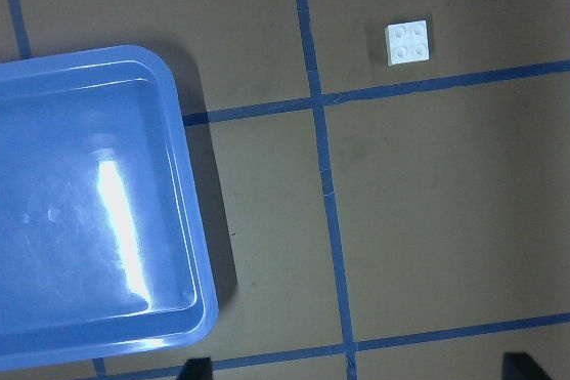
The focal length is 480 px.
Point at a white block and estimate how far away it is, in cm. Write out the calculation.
Position in the image: (406, 40)
Edge pixels: (387, 44), (427, 40)
Apparent size = √((427 - 387)² + (44 - 40)²) = 40 px
True size ≈ 3.3 cm
Distance from the camera = focal length × true size / apparent size = 480 × 3.3 / 40 = 39.6 cm
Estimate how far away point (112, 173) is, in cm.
43.1
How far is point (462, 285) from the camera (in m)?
0.456
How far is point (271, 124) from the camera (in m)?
0.424
